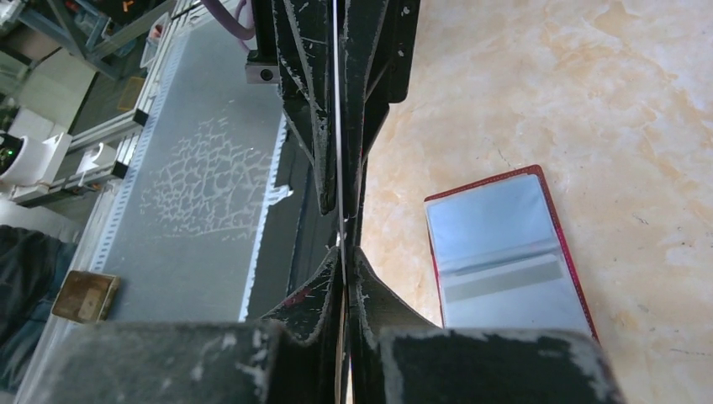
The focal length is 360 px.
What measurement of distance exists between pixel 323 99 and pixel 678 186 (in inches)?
10.67

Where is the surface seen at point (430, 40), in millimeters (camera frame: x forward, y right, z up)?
(427, 87, 193)

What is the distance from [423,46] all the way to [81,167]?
760 mm

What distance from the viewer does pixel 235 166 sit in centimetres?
51.9

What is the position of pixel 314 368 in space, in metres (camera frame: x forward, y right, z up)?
(0.047, -0.005, -0.021)

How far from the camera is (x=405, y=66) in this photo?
16.9 centimetres

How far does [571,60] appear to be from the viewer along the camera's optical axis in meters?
0.33

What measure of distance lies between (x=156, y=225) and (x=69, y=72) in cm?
469.2

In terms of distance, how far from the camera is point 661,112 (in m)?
0.27

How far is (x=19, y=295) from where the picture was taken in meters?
0.78

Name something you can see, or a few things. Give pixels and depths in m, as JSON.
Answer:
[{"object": "dark red card holder", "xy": [504, 252], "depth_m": 0.282}]

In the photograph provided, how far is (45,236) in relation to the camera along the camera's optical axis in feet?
2.98

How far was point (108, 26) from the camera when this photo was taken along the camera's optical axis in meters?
3.45

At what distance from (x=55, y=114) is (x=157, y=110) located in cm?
424.1

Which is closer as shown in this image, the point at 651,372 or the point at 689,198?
the point at 651,372

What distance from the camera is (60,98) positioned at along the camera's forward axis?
12.709ft

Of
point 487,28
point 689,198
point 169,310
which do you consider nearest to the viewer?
point 689,198
